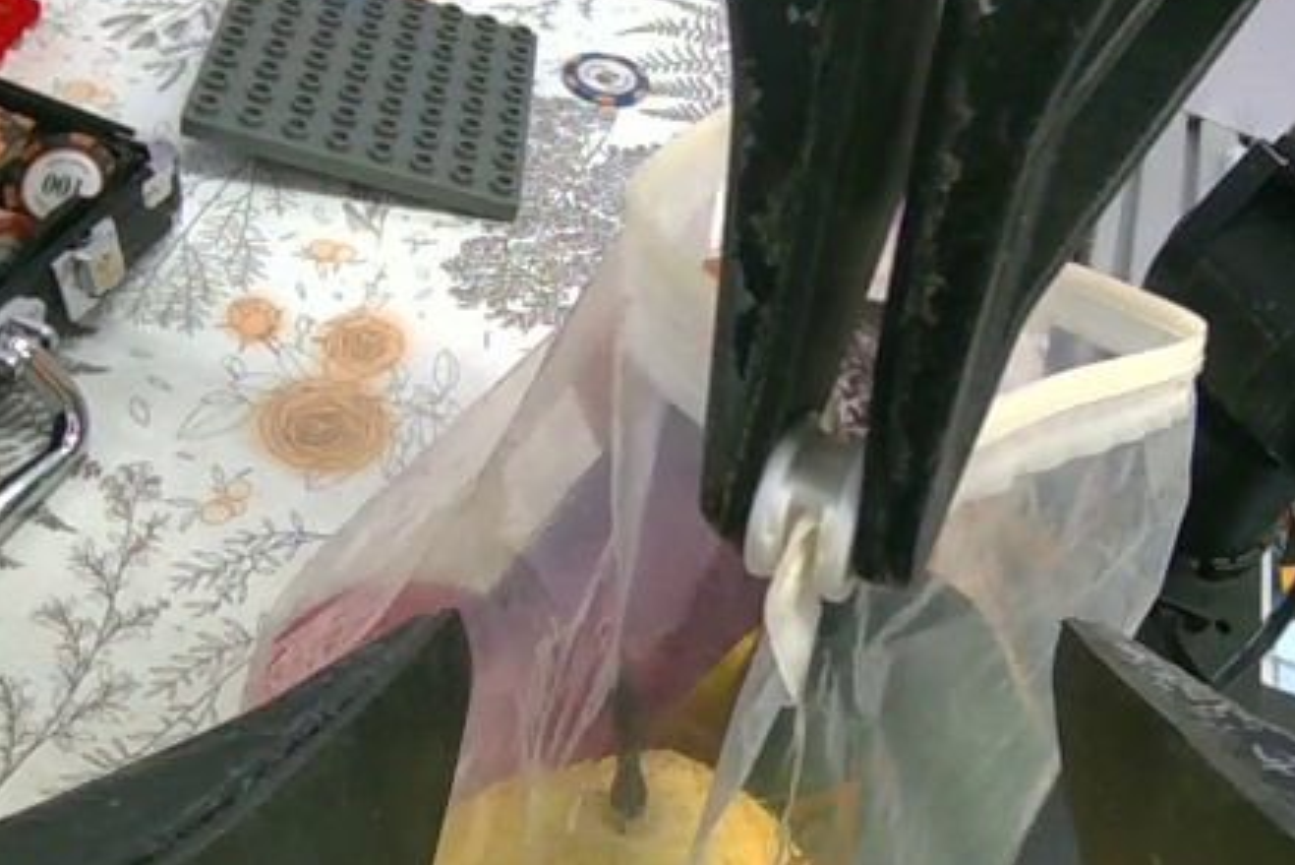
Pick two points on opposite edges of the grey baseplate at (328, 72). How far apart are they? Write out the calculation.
True size ~ 12.7 cm
Edges: (212, 37), (526, 133)
Apparent size = sqrt((526 - 212)**2 + (133 - 37)**2) = 328 px
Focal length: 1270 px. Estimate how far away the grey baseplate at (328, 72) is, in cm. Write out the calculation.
Depth = focal length * true size / apparent size = 1270 * 12.7 / 328 = 49.2 cm
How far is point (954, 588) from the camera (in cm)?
15.7
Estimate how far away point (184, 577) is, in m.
0.376
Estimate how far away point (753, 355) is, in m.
0.106
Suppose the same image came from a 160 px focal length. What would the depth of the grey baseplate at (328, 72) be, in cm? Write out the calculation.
Depth = focal length * true size / apparent size = 160 * 12.7 / 328 = 6.2 cm
